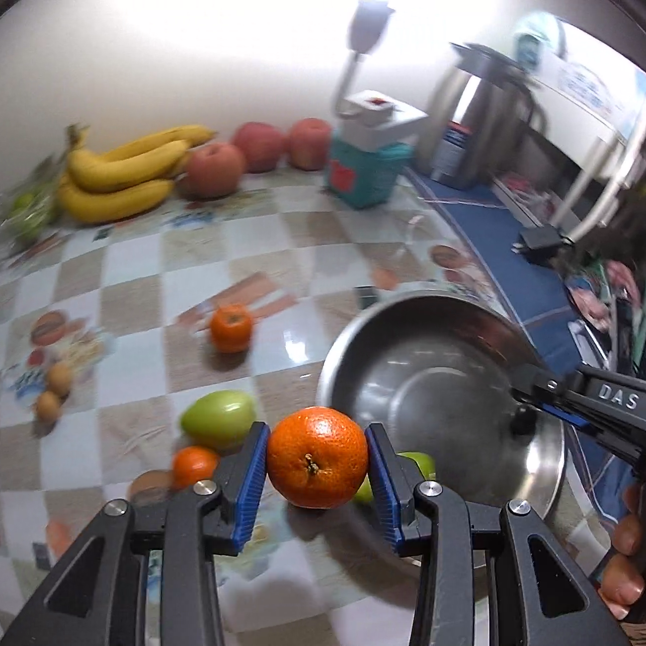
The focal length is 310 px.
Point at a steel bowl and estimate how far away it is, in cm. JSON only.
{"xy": [422, 364], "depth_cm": 25.8}
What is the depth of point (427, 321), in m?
0.265
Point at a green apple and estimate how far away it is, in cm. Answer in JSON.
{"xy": [428, 463], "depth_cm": 18.3}
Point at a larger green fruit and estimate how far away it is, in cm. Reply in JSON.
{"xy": [218, 420], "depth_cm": 17.9}
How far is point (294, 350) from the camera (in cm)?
24.7
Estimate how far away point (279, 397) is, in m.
0.227
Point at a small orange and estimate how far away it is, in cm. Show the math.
Pixel: (232, 321)
Opposite edges: (231, 304), (231, 353)
Size in pixels = 353 − 304 = 49 px
Physical size ≈ 3.6 cm
Depth = focal length × physical size / size in pixels = 310 × 3.6 / 49 = 22.8 cm
